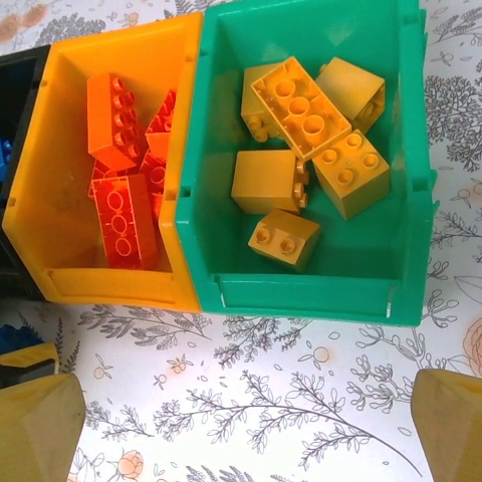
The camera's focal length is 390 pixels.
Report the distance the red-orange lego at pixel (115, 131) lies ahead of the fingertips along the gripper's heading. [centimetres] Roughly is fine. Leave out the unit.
21

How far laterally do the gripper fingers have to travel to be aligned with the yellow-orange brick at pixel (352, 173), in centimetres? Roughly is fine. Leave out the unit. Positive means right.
6

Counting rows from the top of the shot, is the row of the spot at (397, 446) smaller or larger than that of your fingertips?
larger

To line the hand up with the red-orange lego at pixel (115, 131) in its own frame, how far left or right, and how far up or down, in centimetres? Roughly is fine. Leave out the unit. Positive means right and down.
-9, -3

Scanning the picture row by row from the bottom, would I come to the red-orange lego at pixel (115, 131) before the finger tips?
no

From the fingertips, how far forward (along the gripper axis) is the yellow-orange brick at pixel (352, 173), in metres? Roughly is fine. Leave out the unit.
0.14

